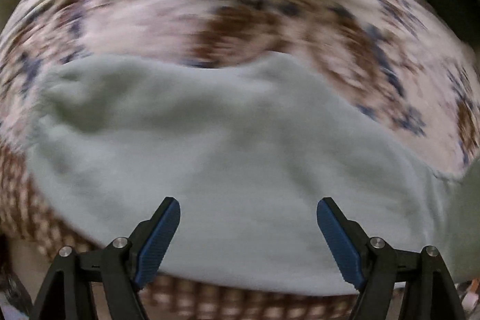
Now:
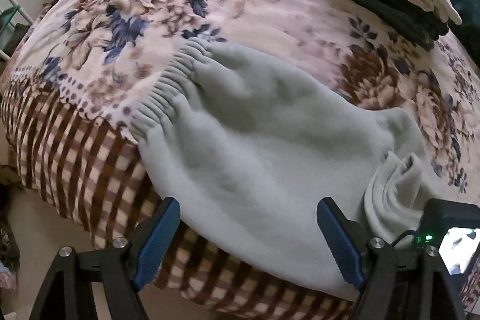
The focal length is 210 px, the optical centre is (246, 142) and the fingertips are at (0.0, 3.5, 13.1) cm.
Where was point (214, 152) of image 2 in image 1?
[68, 156]
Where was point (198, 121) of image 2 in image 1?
[53, 135]
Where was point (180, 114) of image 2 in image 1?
[40, 133]
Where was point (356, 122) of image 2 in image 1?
[198, 86]
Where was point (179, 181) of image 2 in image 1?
[52, 186]
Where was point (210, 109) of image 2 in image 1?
[67, 121]
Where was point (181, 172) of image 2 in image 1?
[52, 179]
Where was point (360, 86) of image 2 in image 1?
[219, 45]
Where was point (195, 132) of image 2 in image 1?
[51, 144]
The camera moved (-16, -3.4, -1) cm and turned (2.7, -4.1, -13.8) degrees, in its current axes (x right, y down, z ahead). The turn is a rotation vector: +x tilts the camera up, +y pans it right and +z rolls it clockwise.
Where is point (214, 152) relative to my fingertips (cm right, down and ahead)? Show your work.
Same point in image 1: (68, 156)
Lens distortion: too large to triangulate
Depth by eye ≈ 20.6 cm
Right of the camera = (x - centre x) · depth / focal length = (214 - 246) · 20.6 / 210 = -3.1 cm
Down from the camera = (y - centre y) · depth / focal length = (152 - 142) · 20.6 / 210 = 1.0 cm
Offset = (right, down, depth) - fingertips = (-3.1, 1.0, 20.6) - (0.0, 3.5, 13.1) = (-3.1, -2.5, 7.5) cm
Between the fingers? no
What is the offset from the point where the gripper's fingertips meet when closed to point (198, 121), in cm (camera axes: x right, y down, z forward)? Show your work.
Same point in image 1: (53, 135)
Lens distortion: too large to triangulate
Depth by eye ≈ 21.1 cm
Right of the camera ≈ -5.0 cm
Down from the camera ≈ -2.1 cm
Offset = (right, down, depth) - fingertips = (-5.0, -2.1, 21.1) - (0.0, 3.5, 13.1) = (-5.0, -5.6, 8.0) cm
Between the fingers? no
